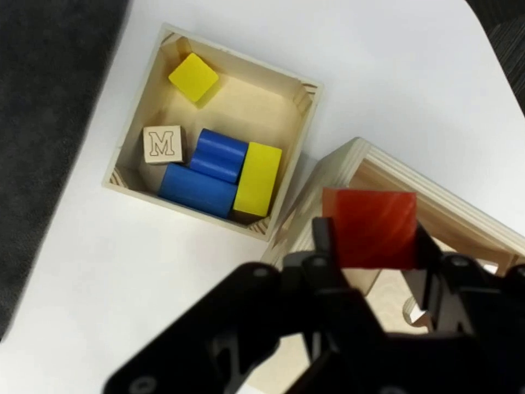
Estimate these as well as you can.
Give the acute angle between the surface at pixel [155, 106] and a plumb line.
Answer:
4°
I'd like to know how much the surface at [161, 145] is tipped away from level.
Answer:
3°
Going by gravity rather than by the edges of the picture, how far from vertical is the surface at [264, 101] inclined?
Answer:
88°
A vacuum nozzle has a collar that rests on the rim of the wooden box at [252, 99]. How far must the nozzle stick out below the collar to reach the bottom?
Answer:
60 mm
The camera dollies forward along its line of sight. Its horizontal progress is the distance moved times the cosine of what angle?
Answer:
87°
